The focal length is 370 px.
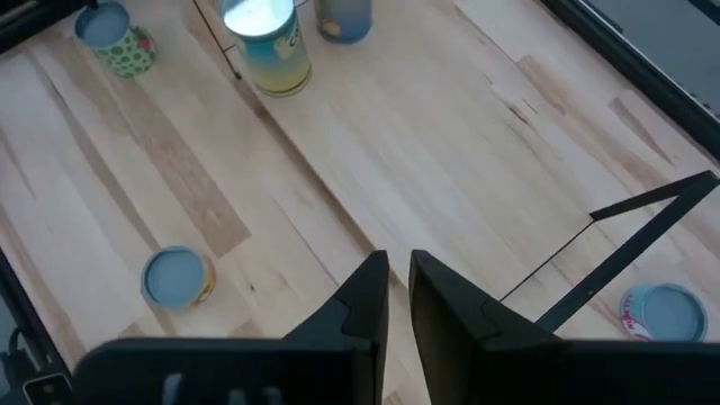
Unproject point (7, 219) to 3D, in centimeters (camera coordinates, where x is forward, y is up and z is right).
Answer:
(42.2, -1.8, -41.4)

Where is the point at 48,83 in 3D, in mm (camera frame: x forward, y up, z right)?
(468, 156, -407)

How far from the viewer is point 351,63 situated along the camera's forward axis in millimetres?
426

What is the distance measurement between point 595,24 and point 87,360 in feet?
2.005

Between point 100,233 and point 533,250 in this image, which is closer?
point 533,250

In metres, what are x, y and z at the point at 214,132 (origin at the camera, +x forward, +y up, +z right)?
(0.451, 0.089, -0.185)

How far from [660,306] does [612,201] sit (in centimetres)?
12.1

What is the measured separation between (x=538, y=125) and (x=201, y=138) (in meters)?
0.416

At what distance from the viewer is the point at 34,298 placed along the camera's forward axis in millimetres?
399

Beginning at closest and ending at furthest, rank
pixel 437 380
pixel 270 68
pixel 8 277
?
1. pixel 437 380
2. pixel 270 68
3. pixel 8 277

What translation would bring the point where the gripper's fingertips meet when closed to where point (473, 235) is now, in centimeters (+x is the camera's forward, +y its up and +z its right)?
(26.5, -1.4, 10.1)

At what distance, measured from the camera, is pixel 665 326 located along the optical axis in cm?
37.0

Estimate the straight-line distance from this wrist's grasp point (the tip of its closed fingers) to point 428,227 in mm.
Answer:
273

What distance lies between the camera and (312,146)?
39.8 centimetres

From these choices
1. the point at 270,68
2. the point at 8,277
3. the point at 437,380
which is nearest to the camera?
the point at 437,380

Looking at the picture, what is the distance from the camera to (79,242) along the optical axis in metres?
0.416

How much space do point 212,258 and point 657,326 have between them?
1.565 ft

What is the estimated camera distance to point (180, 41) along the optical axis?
0.485 metres

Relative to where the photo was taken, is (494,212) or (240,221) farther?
(240,221)

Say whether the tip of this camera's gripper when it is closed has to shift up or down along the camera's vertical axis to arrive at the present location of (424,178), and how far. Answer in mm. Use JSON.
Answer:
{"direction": "up", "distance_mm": 46}

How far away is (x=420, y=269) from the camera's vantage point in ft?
0.299

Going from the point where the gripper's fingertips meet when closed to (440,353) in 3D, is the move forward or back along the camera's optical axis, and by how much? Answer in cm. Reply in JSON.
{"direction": "back", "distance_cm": 3.2}

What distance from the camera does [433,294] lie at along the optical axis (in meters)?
0.080

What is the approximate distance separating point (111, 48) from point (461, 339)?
517 mm

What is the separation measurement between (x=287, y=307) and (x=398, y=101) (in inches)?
10.20

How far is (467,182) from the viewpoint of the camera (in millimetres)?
388

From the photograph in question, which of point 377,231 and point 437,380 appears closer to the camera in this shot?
point 437,380
